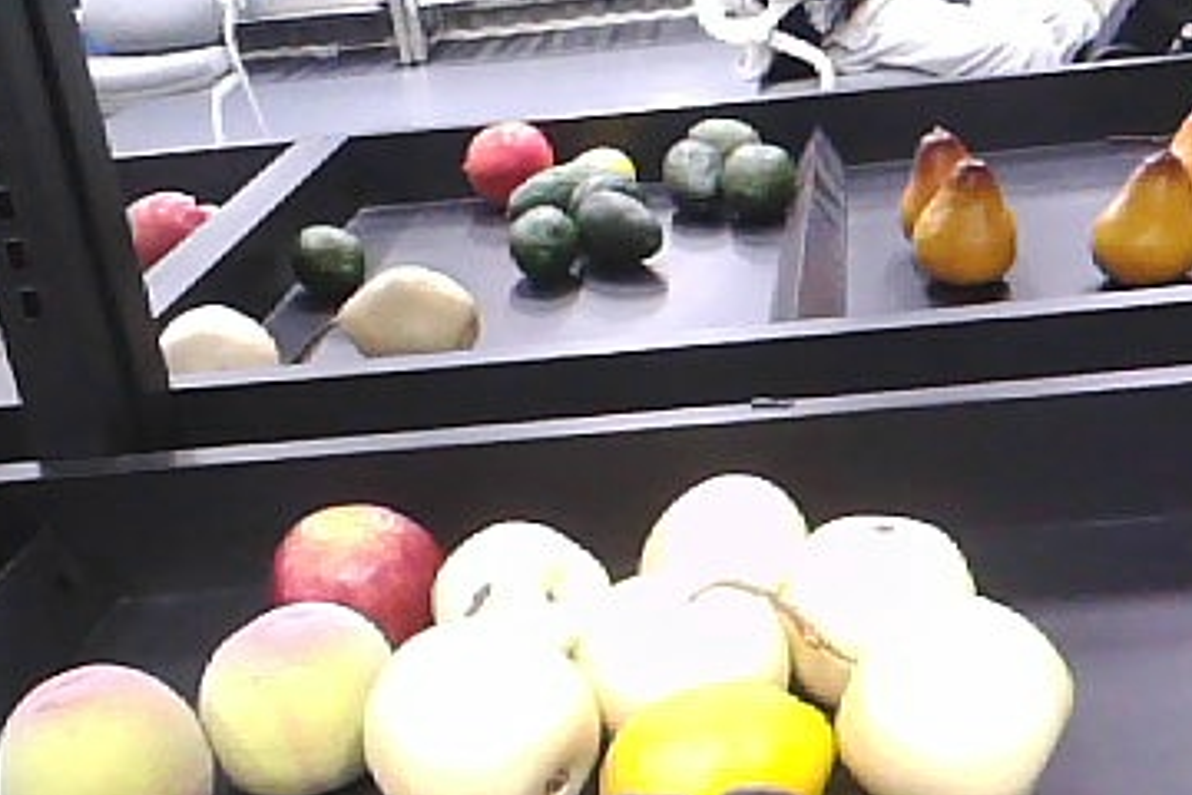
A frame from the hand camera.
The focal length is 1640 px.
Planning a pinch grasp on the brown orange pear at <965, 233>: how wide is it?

66 mm.

